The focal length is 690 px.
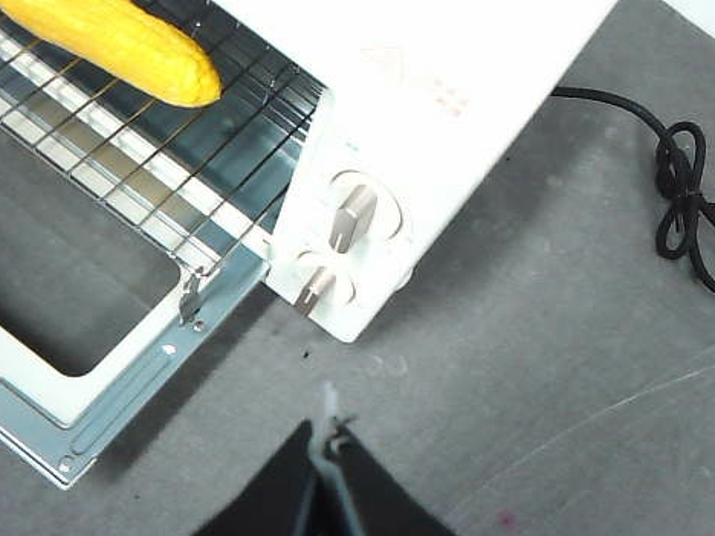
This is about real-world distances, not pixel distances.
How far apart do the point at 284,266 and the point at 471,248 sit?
168 millimetres

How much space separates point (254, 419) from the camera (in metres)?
0.40

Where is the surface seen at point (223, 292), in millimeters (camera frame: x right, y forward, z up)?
(-77, 390, -14)

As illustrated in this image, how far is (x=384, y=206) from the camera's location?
0.980ft

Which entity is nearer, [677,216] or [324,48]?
[324,48]

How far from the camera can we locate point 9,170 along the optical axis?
42.8 cm

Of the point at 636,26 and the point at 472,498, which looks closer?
the point at 472,498

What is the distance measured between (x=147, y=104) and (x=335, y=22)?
0.18 m

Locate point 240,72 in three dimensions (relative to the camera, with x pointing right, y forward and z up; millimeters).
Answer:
(-79, 471, 132)

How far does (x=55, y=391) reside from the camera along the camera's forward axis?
0.34 meters

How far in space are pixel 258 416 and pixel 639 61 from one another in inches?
18.91

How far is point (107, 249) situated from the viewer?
0.42 meters

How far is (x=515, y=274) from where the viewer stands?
1.651 feet

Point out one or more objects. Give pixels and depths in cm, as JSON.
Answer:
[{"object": "corn", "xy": [100, 25], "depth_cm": 35.4}]

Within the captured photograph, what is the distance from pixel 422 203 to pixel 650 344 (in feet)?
0.98

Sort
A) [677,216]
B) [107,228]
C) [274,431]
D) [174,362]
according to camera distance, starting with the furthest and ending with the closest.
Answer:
[677,216], [107,228], [274,431], [174,362]

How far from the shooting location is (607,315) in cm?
51.0

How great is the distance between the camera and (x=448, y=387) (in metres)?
0.45
